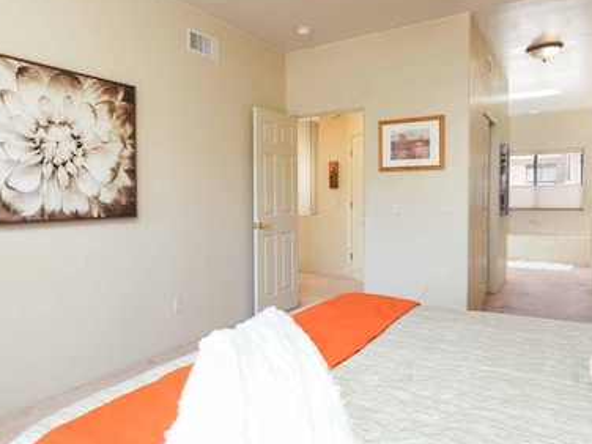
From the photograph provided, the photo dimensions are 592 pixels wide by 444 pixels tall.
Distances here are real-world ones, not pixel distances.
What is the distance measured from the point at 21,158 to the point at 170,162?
3.88ft

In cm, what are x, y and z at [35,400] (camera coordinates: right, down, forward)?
(-148, 101, 236)

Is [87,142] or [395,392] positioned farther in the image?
[87,142]

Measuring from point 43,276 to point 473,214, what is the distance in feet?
11.7

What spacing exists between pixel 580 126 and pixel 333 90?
6301mm

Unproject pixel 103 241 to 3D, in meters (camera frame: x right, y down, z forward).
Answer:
(-1.25, 0.13, 2.73)

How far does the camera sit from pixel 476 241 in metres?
4.52

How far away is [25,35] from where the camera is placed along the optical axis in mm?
2237

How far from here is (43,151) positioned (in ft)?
7.58

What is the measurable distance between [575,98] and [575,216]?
8.11 feet

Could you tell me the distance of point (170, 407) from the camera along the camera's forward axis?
1.14 meters

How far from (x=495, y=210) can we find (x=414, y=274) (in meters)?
2.10

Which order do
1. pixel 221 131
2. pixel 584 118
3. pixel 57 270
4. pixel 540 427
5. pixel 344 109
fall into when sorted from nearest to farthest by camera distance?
pixel 540 427 < pixel 57 270 < pixel 221 131 < pixel 344 109 < pixel 584 118

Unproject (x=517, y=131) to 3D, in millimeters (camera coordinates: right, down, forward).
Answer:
(4083, -1727, 9244)

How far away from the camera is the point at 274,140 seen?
4368 millimetres

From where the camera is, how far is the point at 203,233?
142 inches

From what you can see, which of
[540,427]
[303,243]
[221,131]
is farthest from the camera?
[303,243]

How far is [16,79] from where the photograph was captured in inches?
85.3

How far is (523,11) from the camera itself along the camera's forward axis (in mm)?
3995

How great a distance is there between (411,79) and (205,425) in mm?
3758

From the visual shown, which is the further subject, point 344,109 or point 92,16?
point 344,109

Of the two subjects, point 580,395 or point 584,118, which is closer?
point 580,395

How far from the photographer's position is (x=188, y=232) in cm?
344
